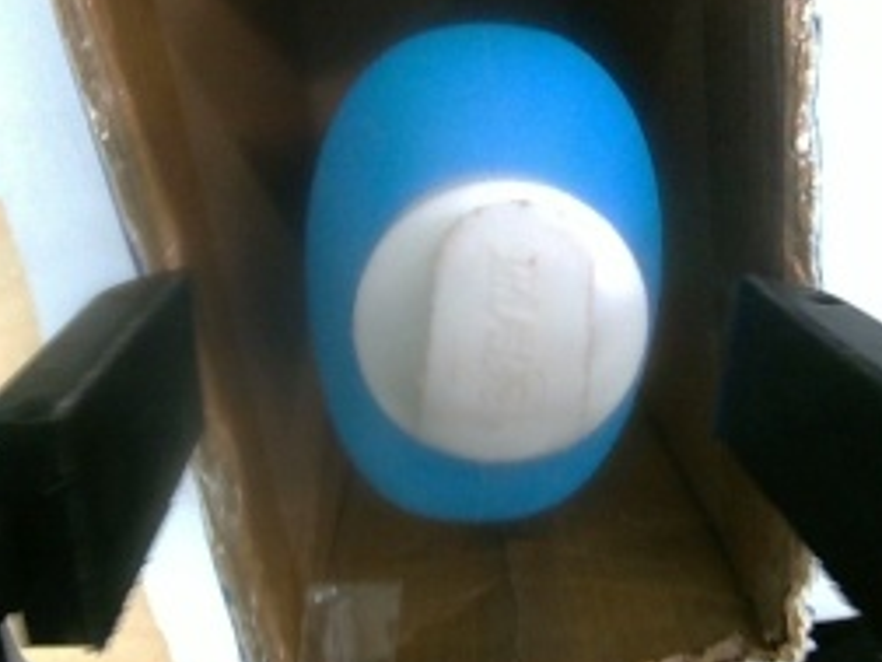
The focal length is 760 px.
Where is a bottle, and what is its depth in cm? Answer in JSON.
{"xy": [484, 225], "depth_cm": 7.8}
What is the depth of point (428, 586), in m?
0.162
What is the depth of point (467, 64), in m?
0.104
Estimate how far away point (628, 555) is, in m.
0.159
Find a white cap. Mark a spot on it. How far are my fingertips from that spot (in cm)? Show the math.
Where the fingertips would meet: at (450, 345), depth ≈ 11.4 cm
White cap: at (502, 302), depth ≈ 7.9 cm
Forward = object depth - fingertip depth = 7.9 - 11.4 = -3.5 cm
Right of the fingertips ≈ 0.2 cm
Down from the fingertips ≈ -0.7 cm
Distance = √(forward² + right² + down²) = √((-3.5)² + 0.2² + (-0.7)²) = 3.6 cm
